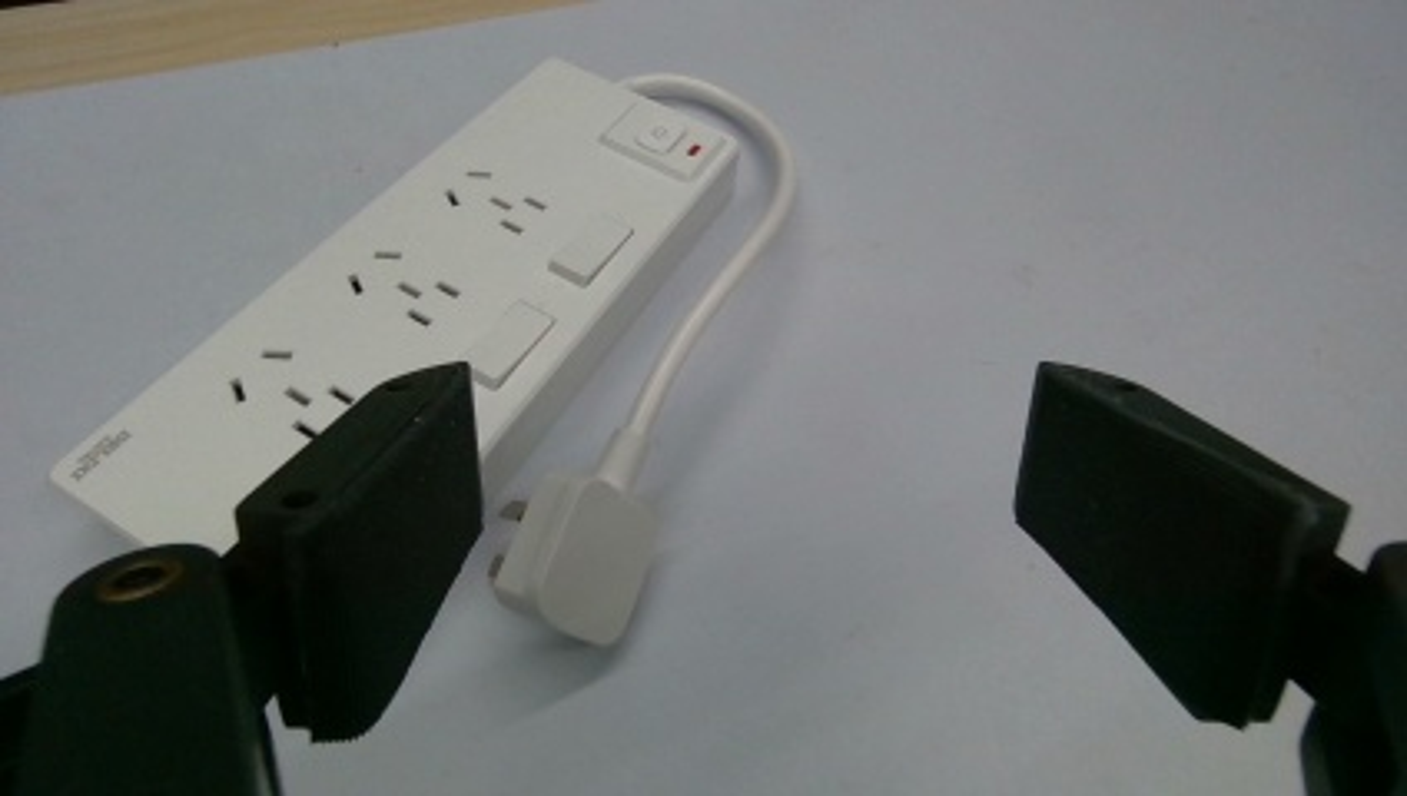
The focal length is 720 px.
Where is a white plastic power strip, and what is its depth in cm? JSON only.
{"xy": [496, 270], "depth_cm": 22.0}
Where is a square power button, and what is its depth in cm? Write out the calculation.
Pixel: (658, 137)
Edges: (617, 119), (708, 159)
Size in pixels = sqrt((708 - 617)^2 + (159 - 119)^2) = 99 px
Actual size ≈ 3.7 cm
Depth = focal length * actual size / size in pixels = 720 * 3.7 / 99 = 26.9 cm
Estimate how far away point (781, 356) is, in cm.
24.5
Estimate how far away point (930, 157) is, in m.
0.31
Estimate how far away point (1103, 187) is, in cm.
31.4
